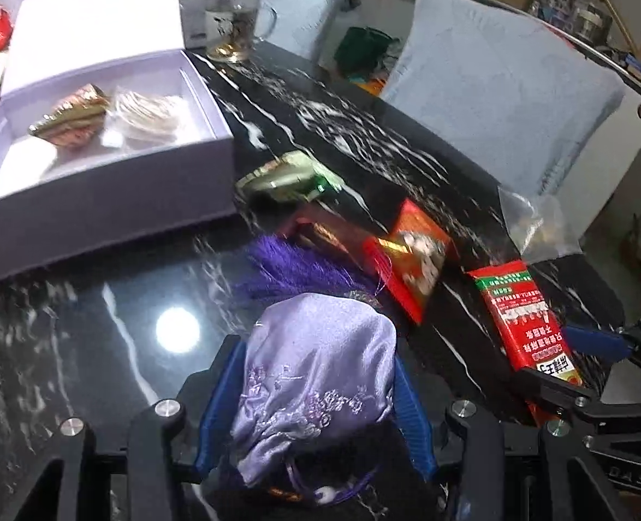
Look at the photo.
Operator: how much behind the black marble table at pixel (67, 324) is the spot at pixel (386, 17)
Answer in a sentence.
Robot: My estimate is 1.703 meters.
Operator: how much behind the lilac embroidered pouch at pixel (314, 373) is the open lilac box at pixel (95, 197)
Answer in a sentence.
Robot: My estimate is 0.055 meters.
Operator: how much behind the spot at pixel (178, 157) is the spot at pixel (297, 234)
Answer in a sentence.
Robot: My estimate is 0.035 meters.
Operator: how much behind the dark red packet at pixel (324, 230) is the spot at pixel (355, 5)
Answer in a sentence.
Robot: My estimate is 1.522 meters.
